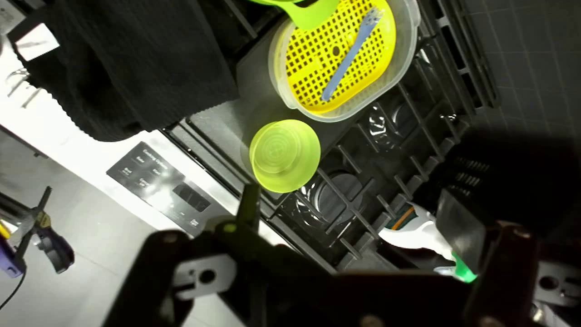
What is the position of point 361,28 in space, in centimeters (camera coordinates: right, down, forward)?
(11.4, -21.9, 54.1)

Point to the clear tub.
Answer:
(406, 38)

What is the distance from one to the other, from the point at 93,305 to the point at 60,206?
519 millimetres

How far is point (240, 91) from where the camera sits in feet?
1.66

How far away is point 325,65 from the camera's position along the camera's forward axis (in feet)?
1.75

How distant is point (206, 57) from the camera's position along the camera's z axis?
0.39m

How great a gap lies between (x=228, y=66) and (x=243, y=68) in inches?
2.07

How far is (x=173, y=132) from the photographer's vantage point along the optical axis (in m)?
0.48

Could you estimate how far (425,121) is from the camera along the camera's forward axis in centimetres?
73.8

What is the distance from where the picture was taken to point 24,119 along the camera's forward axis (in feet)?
1.41

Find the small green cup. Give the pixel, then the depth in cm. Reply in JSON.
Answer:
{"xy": [285, 156], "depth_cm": 56.7}

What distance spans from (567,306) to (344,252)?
2.191ft

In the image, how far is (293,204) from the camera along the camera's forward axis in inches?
25.67

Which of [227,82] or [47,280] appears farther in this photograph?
[47,280]

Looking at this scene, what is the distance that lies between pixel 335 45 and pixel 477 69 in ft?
1.24

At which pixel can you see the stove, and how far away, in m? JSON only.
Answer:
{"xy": [338, 195], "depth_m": 0.691}

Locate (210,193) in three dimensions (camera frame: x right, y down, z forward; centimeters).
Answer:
(-13.5, 5.0, 55.5)

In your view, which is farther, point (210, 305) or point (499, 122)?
point (210, 305)

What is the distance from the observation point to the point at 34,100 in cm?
42.3

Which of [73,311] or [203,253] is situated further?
[73,311]
